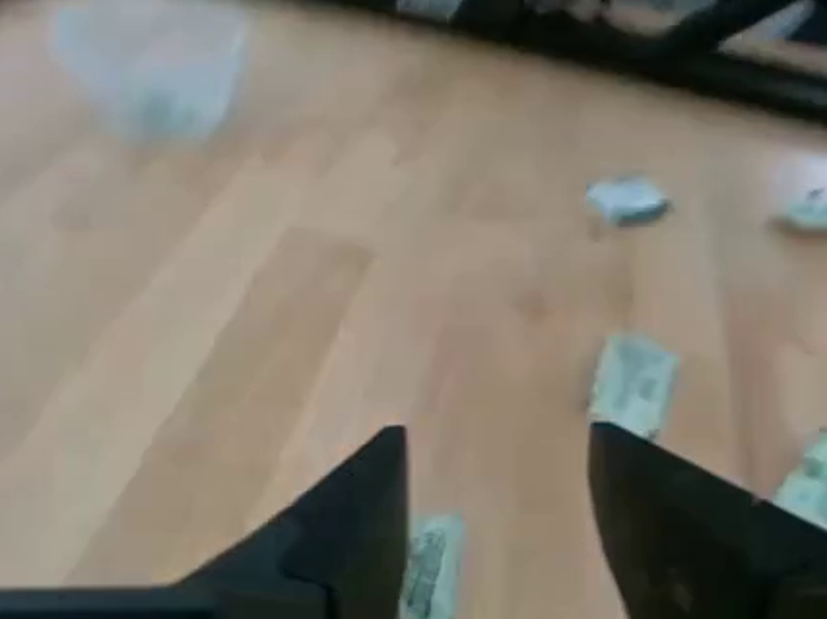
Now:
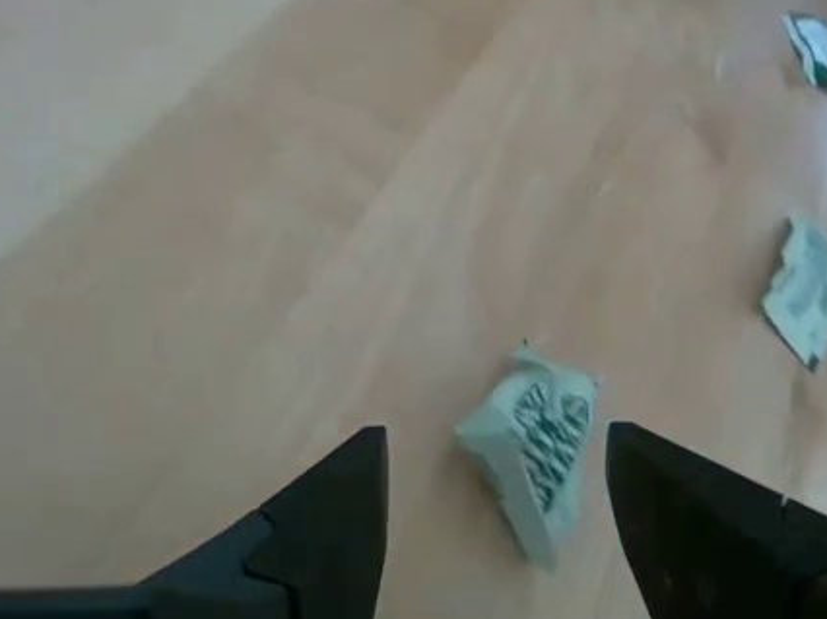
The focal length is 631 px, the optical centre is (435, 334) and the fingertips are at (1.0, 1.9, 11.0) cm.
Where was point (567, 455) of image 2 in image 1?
[432, 573]
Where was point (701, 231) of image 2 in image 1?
[529, 377]
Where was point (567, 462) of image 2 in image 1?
[433, 577]
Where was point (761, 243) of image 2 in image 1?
[585, 365]
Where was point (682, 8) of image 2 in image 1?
[497, 226]
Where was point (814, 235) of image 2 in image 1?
[623, 345]
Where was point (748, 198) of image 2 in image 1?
[570, 336]
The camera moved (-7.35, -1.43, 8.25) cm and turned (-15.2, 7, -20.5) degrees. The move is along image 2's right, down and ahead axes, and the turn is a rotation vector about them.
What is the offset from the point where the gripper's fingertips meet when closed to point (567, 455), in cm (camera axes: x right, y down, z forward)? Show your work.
Match in image 1: (432, 573)
Lens distortion: small
Corrected for the turn = (432, 573) rotated by (15.2, -7, 20.5) degrees = (307, 372)
Disparity in x = 307 - 567 = -260 px
Pixels from centre = 307 - 435 = -128 px
Depth = (focal length × move right - pixels from centre × move ahead) / disparity = (631 × (-7.35) - (-128) × 8.25) / (-260) = (-4637.85 - (-1056)) / (-260) = -3581.85 / (-260) = 13.8 cm
Right of the camera = (x - centre x) × depth / focal length = (567 - 435) × 13.8 / 631 = 2.9 cm
Down from the camera = (y - centre y) × depth / focal length = (455 - 334) × 13.8 / 631 = 2.6 cm
Offset = (right, down, depth) - fingertips = (2.9, 2.6, 13.8) - (1.0, 1.9, 11.0) = (1.9, 0.7, 2.8) cm
Would the fingertips close on that exact spot? no
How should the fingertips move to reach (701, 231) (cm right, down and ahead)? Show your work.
Match in image 1: (529, 377)
Lens distortion: small
Corrected for the turn = (529, 377) rotated by (15.2, -7, 20.5) degrees = (462, 229)
Disparity in x = 462 - 701 = -239 px
Pixels from centre = 462 - 435 = 27 px
Depth = (focal length × move right - pixels from centre × move ahead) / disparity = (631 × (-7.35) - 27 × 8.25) / (-239) = (-4637.85 - 222.75) / (-239) = -4860.6 / (-239) = 20.3 cm
Right of the camera = (x - centre x) × depth / focal length = (701 - 435) × 20.3 / 631 = 8.6 cm
Down from the camera = (y - centre y) × depth / focal length = (231 - 334) × 20.3 / 631 = -3.3 cm
Offset = (right, down, depth) - fingertips = (8.6, -3.3, 20.3) - (1.0, 1.9, 11.0) = (7.6, -5.2, 9.3) cm
Would the fingertips close on that exact spot? no
